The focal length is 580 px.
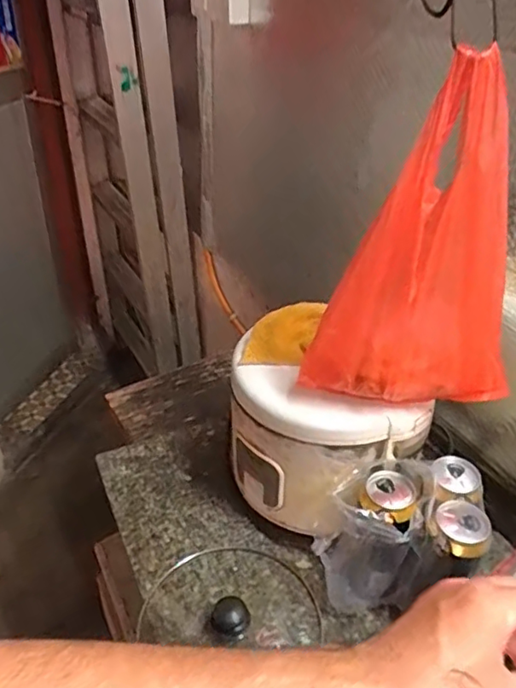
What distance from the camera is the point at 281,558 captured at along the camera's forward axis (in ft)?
2.499

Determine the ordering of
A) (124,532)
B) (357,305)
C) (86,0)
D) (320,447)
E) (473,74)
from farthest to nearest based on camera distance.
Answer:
(86,0)
(124,532)
(320,447)
(357,305)
(473,74)

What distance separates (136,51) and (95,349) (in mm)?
1279

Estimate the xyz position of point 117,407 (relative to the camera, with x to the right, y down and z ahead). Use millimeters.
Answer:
(-294, 132, 1202)

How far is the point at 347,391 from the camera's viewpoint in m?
0.629

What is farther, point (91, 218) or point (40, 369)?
point (40, 369)

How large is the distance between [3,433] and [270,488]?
5.262ft

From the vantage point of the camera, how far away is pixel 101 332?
7.850ft

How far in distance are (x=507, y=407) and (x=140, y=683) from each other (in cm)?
68.0

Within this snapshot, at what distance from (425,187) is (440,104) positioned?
0.215 ft

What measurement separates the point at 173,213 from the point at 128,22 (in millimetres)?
496

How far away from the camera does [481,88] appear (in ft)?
1.517

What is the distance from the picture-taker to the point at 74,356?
7.644 feet

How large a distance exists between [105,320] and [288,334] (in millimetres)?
1776

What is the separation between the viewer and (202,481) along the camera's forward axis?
876 mm

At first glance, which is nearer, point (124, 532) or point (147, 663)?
point (147, 663)

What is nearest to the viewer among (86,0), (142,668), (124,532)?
(142,668)

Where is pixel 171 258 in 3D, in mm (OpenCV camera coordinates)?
(-269, -266, 1799)

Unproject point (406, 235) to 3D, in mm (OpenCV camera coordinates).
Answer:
(132, -96, 513)

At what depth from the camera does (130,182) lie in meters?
1.666

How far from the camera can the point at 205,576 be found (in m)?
0.740

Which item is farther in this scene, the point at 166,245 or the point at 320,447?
the point at 166,245

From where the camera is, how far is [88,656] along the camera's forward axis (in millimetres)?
295
